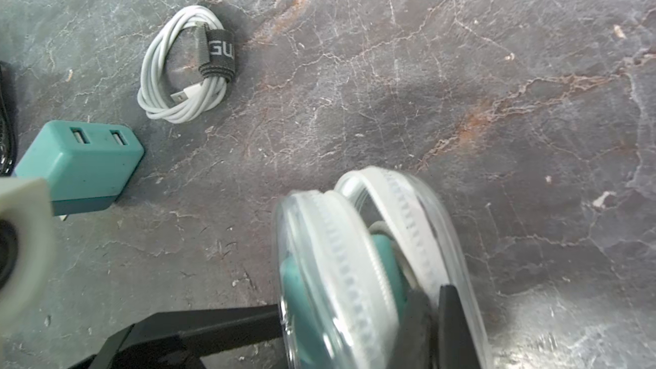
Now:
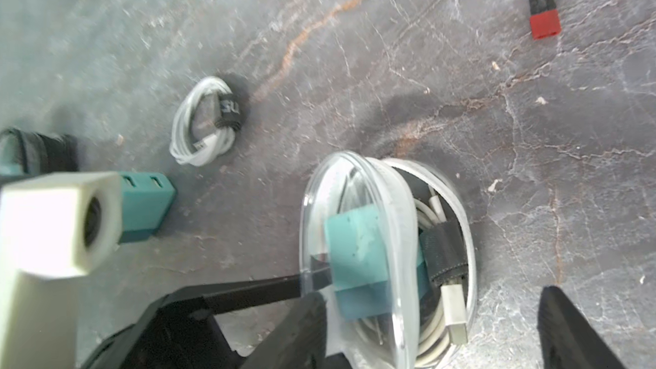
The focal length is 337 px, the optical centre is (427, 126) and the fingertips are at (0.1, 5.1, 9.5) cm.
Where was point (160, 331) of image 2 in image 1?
out of view
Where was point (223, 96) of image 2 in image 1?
[212, 33]
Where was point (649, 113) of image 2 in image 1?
out of view
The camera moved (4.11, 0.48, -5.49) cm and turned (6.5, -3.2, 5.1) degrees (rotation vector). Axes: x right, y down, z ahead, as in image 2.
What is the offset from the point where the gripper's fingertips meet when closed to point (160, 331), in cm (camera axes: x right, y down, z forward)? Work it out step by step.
Match in image 1: out of view, so can't triangulate
Depth by eye ≈ 16.1 cm
Right of the camera ≈ -12.8 cm
Down from the camera ≈ 9.2 cm
Offset = (right, down, depth) - fingertips = (-12.8, 9.2, 16.1) - (0.1, 5.1, 9.5) = (-12.9, 4.1, 6.6) cm
Between the fingers? no
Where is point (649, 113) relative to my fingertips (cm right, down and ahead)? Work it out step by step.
Match in image 1: out of view, so can't triangulate
Depth by eye ≈ 15.2 cm
Right of the camera = (x - centre x) × depth / focal length = (649 - 427) × 15.2 / 337 = 10.0 cm
Down from the camera = (y - centre y) × depth / focal length = (113 - 126) × 15.2 / 337 = -0.6 cm
Offset = (right, down, depth) - fingertips = (10.0, -0.6, 15.2) - (0.1, 5.1, 9.5) = (9.9, -5.7, 5.7) cm
Between the fingers? no
